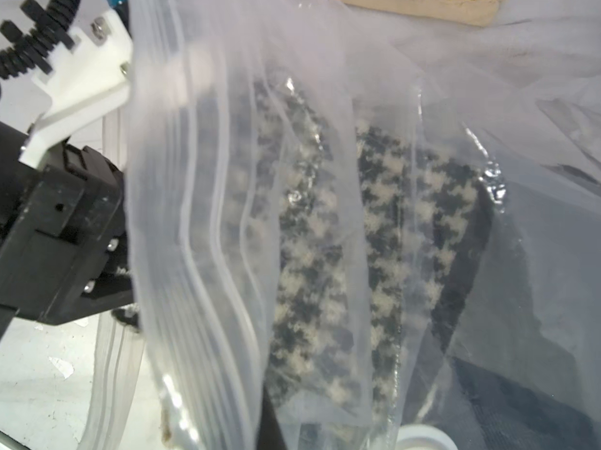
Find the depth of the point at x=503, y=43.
40 cm, roughly.
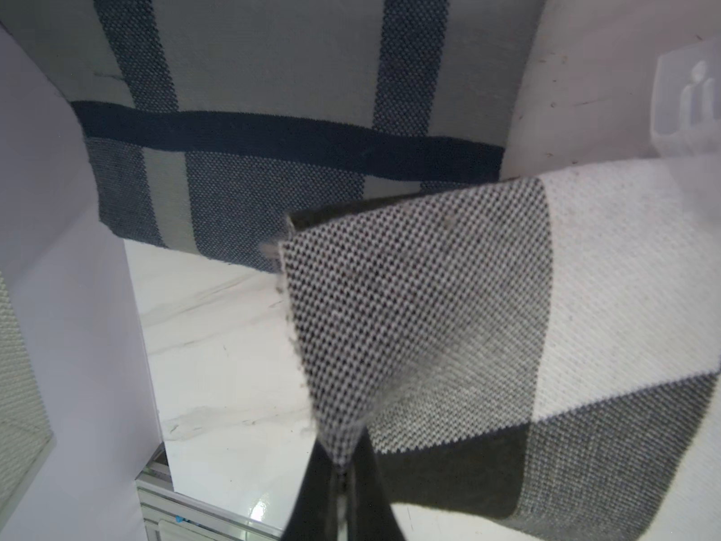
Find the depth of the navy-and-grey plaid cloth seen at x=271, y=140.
17 cm, roughly.
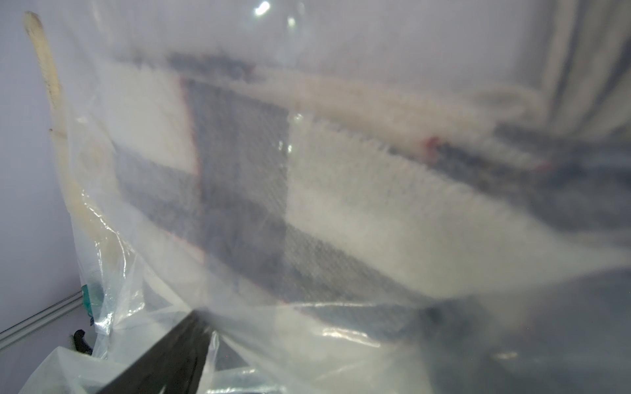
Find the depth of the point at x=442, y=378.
8 cm, roughly.
